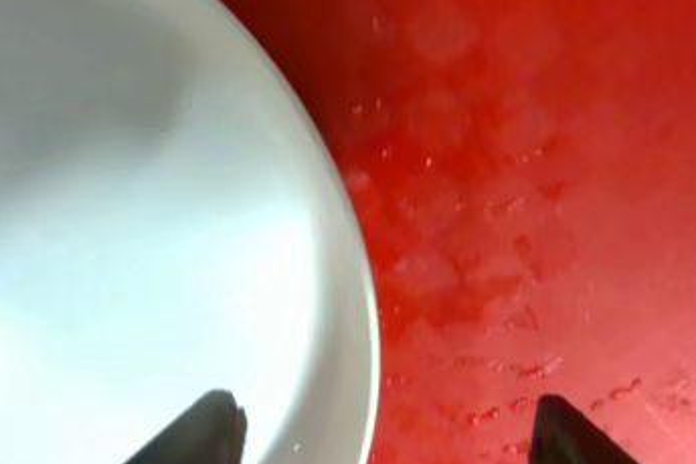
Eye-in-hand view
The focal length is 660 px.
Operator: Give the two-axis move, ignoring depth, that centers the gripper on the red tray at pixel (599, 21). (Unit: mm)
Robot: 44 mm right and 46 mm up to line up with the red tray at pixel (599, 21).
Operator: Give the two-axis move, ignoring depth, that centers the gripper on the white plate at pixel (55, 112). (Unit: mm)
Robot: 70 mm left and 27 mm up to line up with the white plate at pixel (55, 112).
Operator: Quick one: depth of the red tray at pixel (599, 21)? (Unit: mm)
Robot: About 133 mm from the camera.
